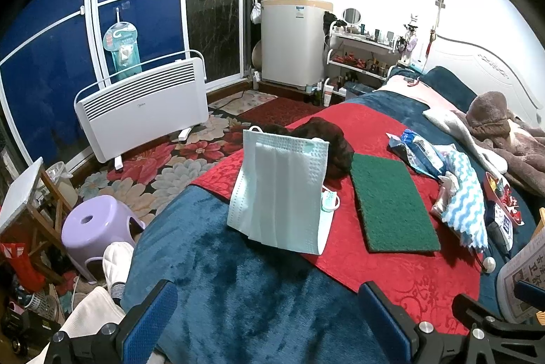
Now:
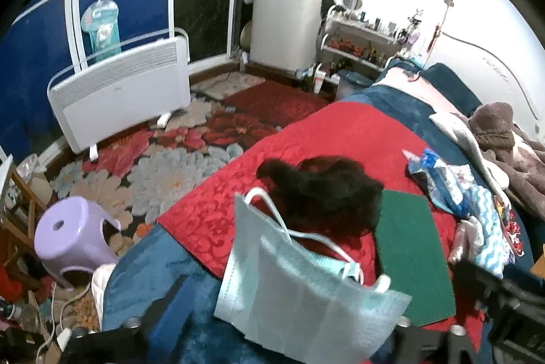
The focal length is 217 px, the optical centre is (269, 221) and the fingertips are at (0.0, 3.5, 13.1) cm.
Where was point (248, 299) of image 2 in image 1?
[251, 199]
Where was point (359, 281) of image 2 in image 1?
[336, 203]
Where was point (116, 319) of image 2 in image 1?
[145, 254]
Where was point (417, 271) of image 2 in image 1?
[397, 212]
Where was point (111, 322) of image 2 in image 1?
[140, 259]
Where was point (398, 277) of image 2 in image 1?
[378, 213]
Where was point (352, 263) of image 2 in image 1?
[330, 192]
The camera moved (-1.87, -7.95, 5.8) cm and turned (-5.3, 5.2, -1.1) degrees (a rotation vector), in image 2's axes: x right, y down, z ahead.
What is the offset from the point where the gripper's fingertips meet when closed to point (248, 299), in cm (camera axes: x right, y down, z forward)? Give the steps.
Match in image 1: (251, 199)
Lens distortion: small
Corrected for the turn = (251, 199) rotated by (5.3, -5.2, 1.1) degrees = (231, 178)
Disparity in y = 178 - 299 = -121 px
Pixels from centre = 178 - 221 = -43 px
Depth = (focal length * move down - pixels from centre * move ahead) / disparity = (217 * (-7.95) - (-43) * 5.8) / (-121) = (-1725.15 - (-249.4)) / (-121) = -1475.75 / (-121) = 12.2 cm
Right of the camera: about -1.2 cm
Down from the camera: about 4.6 cm
From the fingertips = (right, down, depth) - fingertips = (-1.2, 4.6, 12.2) - (0.0, 3.5, 13.1) = (-1.2, 1.1, -0.9) cm
Would the fingertips close on that exact spot? yes
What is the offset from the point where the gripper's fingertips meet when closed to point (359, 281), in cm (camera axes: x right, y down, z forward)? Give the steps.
Match in image 1: (336, 203)
Lens distortion: small
Corrected for the turn = (336, 203) rotated by (5.3, -5.2, 1.1) degrees = (316, 184)
Disparity in y = 184 - 281 = -97 px
Pixels from centre = 184 - 221 = -37 px
Depth = (focal length * move down - pixels from centre * move ahead) / disparity = (217 * (-7.95) - (-37) * 5.8) / (-97) = (-1725.15 - (-214.6)) / (-97) = -1510.55 / (-97) = 15.6 cm
Right of the camera: about 7.2 cm
Down from the camera: about 4.8 cm
From the fingertips = (right, down, depth) - fingertips = (7.2, 4.8, 15.6) - (0.0, 3.5, 13.1) = (7.2, 1.3, 2.5) cm
Would the fingertips close on that exact spot? no
